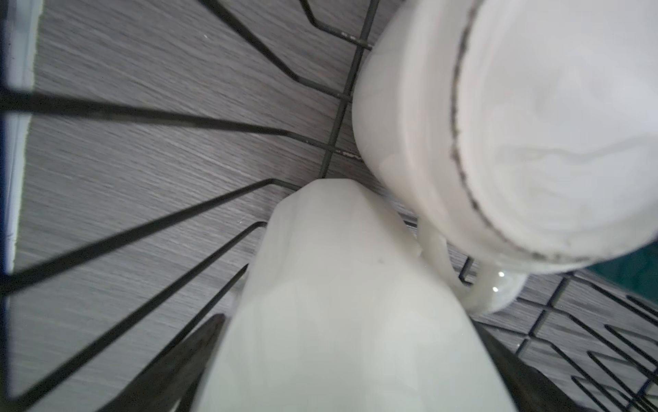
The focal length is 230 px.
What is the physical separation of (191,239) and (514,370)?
0.172 metres

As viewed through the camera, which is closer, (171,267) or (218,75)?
(218,75)

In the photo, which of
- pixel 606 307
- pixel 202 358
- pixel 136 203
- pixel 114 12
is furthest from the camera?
pixel 606 307

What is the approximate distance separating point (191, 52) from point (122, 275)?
142mm

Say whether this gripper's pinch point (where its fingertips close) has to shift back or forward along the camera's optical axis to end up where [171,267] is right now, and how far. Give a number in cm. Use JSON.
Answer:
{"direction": "forward", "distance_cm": 6.1}

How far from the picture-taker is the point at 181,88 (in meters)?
0.129

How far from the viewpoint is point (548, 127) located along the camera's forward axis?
4.5cm

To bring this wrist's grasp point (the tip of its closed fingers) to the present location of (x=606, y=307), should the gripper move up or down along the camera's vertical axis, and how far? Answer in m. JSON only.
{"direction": "down", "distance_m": 0.037}

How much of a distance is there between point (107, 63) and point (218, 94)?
0.058 m

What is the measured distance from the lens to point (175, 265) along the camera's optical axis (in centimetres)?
15.6

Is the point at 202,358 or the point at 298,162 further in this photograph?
the point at 298,162

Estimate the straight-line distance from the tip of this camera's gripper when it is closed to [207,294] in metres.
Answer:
0.115

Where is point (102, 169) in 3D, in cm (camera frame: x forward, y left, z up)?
(13.6, 13.8, 1.6)

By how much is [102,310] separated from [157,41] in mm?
169

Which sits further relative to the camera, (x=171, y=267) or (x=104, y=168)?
(x=171, y=267)

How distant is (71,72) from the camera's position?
12.2cm

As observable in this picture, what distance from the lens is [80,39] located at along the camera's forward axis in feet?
0.390

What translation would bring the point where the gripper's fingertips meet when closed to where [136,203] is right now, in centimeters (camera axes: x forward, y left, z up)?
(4.7, 12.4, 4.8)

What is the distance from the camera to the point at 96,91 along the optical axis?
0.125 m

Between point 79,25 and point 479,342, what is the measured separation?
219 millimetres

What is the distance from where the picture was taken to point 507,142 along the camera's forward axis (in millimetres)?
48

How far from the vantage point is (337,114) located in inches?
5.49

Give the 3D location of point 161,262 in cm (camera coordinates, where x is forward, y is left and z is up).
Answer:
(15.4, 11.7, -4.0)

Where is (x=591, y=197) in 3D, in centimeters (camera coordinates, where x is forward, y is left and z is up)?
(4.8, -5.4, 0.0)

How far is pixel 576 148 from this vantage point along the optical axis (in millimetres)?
46

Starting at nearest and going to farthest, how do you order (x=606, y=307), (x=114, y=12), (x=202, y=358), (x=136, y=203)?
(x=202, y=358)
(x=114, y=12)
(x=136, y=203)
(x=606, y=307)

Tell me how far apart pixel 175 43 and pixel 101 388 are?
0.235 m
